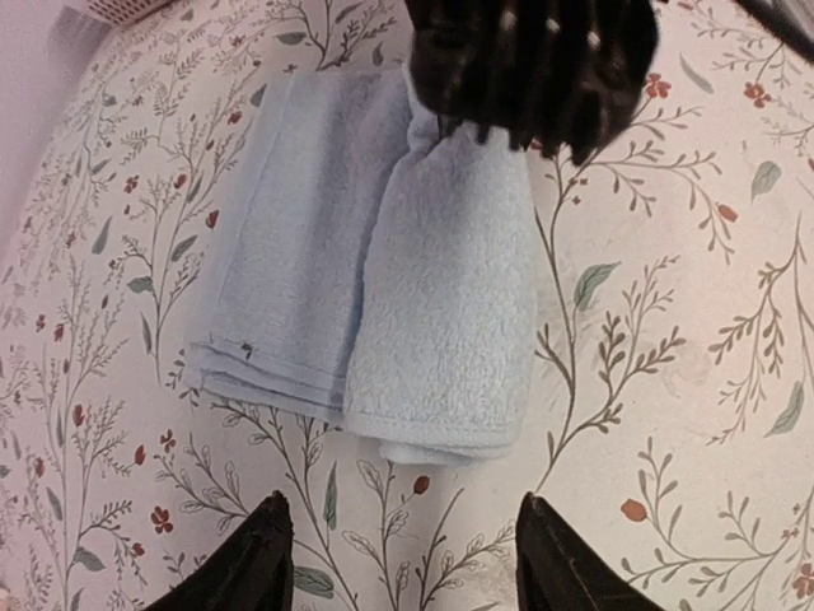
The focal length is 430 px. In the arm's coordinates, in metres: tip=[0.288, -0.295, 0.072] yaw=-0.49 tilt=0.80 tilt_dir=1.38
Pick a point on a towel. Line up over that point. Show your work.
Towel: at (400, 327)
Spot straight below the gripper: (457, 485)
Error right in the picture: about -0.009 m
Error up in the picture: about 0.053 m
Picture right, in the arm's axes = (cos(yaw), sin(yaw)) = (cos(-0.49), sin(-0.49)) = (0.882, -0.471)
Picture up, in the arm's axes = (-sin(yaw), cos(yaw)) = (0.471, 0.882)
Move = error right * picture right + error up * picture up = -0.009 * (0.882, -0.471) + 0.053 * (0.471, 0.882) = (0.017, 0.051) m
Goal = tip + move = (0.288, -0.295) + (0.017, 0.051) = (0.305, -0.244) m
Length of the move = sqrt(0.017^2 + 0.051^2) = 0.054 m
Lined up to begin with (within 0.02 m)? 0.054 >= 0.02, so no
